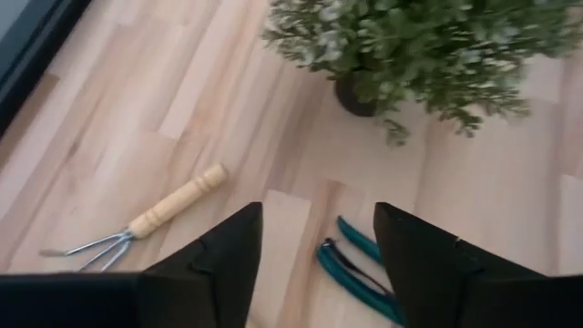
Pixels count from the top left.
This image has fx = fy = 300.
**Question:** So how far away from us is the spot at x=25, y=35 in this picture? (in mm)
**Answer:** 283 millimetres

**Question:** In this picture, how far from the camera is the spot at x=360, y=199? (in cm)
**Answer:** 27.4 centimetres

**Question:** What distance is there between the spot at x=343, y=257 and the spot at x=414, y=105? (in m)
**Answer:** 0.173 metres

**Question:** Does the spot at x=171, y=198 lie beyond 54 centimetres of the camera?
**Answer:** no

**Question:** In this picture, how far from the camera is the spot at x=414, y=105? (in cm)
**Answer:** 30.6 centimetres

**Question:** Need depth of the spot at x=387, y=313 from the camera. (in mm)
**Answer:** 239 millimetres

